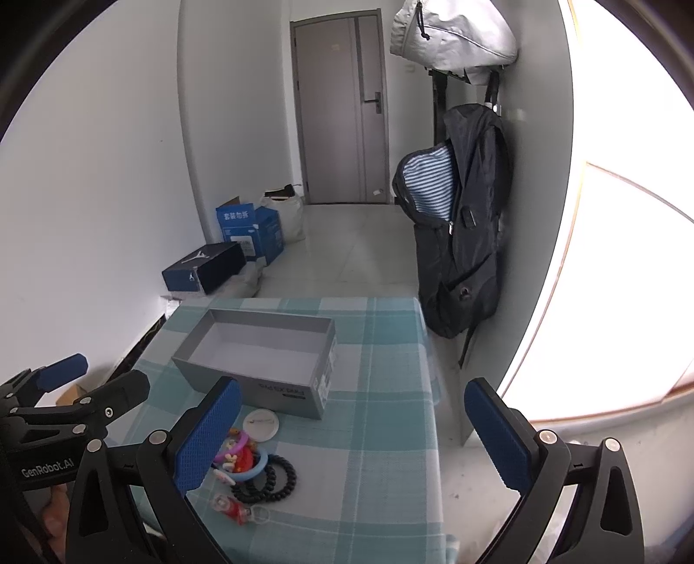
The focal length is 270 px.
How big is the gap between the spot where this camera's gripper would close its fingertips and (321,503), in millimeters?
158

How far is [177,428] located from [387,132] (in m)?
2.50

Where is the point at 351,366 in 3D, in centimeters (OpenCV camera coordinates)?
(-0.3, 8.0, 32.1)

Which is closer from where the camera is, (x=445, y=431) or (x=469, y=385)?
(x=469, y=385)

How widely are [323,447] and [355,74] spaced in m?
2.62

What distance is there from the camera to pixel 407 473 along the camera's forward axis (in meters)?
0.20

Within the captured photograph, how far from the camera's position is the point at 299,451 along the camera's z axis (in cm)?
23.3

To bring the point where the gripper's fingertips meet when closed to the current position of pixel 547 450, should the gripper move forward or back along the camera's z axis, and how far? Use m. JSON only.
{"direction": "back", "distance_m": 0.075}

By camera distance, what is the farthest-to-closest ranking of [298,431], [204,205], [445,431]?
1. [204,205]
2. [445,431]
3. [298,431]

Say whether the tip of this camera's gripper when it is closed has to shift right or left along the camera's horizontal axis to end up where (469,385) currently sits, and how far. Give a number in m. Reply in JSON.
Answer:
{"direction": "right", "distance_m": 0.046}

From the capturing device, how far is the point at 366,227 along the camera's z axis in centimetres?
191.2

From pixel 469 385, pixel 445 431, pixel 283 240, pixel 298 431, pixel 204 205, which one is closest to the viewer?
pixel 469 385

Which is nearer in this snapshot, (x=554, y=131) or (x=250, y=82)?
(x=554, y=131)

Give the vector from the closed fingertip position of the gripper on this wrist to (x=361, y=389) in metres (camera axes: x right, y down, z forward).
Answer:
(0.006, 0.064, 0.163)

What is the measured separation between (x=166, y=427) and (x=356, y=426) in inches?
9.22

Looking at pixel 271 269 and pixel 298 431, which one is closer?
pixel 298 431

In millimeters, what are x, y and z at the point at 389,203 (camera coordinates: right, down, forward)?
(333, -925, 2405)

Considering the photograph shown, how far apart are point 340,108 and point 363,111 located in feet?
0.69

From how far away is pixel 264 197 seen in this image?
1498 mm

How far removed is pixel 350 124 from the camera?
6.667 ft

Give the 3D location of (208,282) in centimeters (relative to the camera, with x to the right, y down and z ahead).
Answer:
(-61.5, -7.9, 101.1)

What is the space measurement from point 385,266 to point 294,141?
1.67 m

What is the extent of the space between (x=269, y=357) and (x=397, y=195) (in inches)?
12.74

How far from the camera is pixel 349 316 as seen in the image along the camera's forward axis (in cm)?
39.8

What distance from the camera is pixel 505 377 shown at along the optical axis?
414 mm

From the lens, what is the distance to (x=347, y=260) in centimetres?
148.8

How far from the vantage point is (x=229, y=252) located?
1131mm
